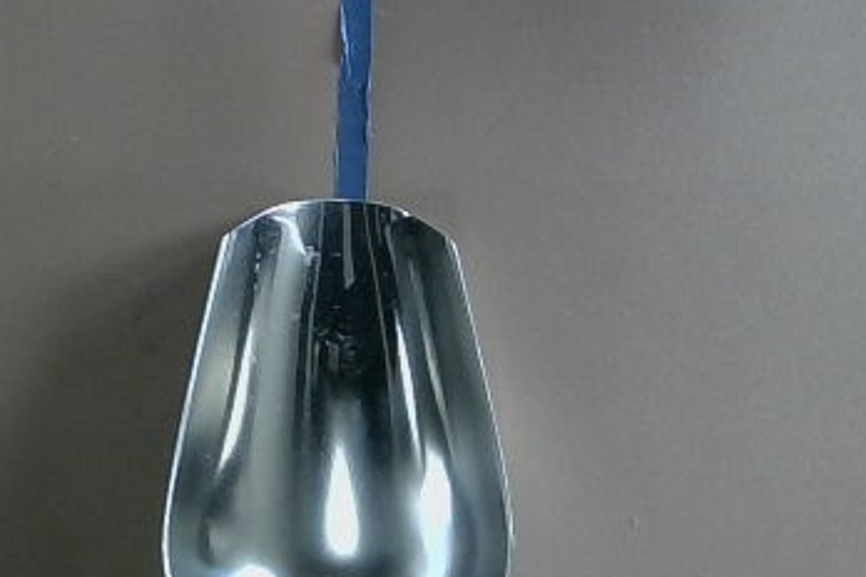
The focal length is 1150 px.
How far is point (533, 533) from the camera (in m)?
0.359
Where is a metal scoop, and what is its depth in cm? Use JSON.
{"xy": [337, 528], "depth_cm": 33.7}
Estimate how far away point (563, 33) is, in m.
0.357
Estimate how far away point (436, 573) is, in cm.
33.3
